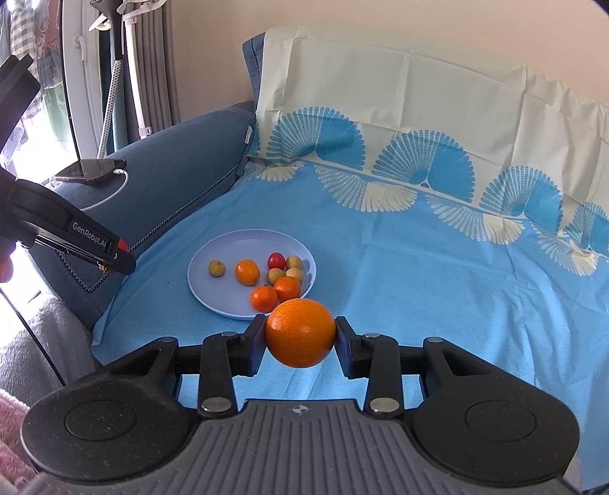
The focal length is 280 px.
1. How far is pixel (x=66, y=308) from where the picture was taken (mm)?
291 mm.
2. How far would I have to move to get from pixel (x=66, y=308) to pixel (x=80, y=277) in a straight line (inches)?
2.0 in.
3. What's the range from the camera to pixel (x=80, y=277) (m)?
0.313 m.
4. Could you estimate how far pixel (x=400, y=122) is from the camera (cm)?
60.7 cm.
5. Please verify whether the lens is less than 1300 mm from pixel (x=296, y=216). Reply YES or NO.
YES.
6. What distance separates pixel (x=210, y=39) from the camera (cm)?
76.6 cm.
